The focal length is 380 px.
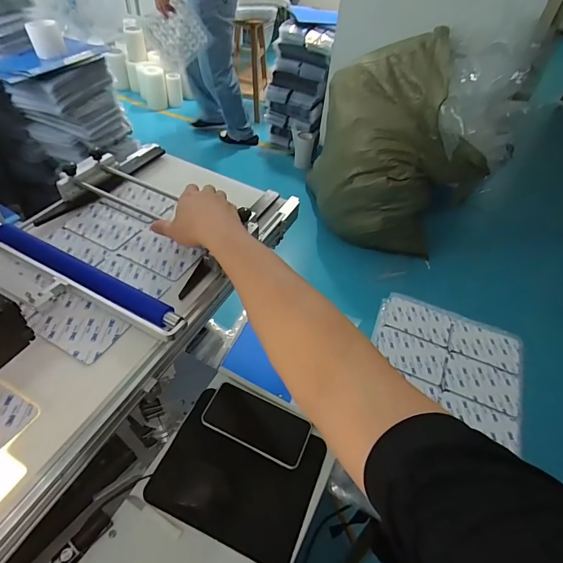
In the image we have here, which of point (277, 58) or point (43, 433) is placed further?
point (277, 58)

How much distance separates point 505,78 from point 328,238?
977 millimetres

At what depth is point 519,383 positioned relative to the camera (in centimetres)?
63.7

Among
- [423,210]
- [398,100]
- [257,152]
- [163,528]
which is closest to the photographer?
[163,528]

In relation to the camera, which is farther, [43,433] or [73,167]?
[73,167]

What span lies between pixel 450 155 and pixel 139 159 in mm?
1270

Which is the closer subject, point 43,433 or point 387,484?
point 387,484

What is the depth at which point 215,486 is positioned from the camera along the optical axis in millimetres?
535

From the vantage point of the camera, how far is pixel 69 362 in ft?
1.567

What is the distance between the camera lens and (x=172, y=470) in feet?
1.784

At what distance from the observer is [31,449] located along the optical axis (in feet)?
1.342

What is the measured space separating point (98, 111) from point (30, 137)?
1.068 feet

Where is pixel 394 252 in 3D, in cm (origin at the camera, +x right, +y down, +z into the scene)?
(55.9, -14.4, 188.2)

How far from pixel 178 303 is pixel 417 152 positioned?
4.611ft

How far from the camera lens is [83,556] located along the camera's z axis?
0.473 metres

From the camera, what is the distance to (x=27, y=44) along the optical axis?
126.6cm

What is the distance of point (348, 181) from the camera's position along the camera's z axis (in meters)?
1.729

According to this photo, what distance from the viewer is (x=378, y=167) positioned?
5.412 feet

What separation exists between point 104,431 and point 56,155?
1400mm

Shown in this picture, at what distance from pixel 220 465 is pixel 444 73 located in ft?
5.223

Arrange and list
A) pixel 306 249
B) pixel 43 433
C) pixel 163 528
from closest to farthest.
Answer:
pixel 43 433 < pixel 163 528 < pixel 306 249

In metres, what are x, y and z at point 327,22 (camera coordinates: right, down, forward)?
(0.251, -1.411, 2.076)

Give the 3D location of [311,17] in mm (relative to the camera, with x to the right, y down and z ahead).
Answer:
(169, -1472, 2130)
